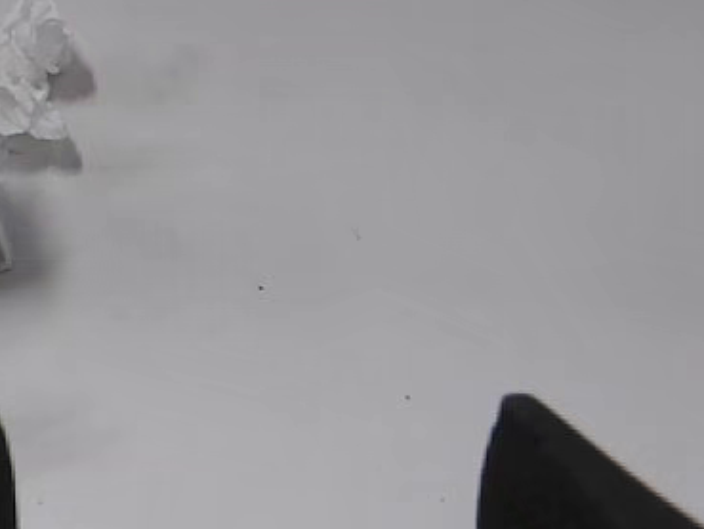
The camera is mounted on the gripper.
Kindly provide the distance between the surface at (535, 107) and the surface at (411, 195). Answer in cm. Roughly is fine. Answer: 9
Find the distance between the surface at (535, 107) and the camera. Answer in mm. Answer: 475
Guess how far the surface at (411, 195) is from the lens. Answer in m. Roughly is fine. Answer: 0.43
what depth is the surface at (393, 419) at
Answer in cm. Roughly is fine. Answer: 36
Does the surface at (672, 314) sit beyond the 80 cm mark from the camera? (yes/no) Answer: no
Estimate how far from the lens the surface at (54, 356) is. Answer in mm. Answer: 363
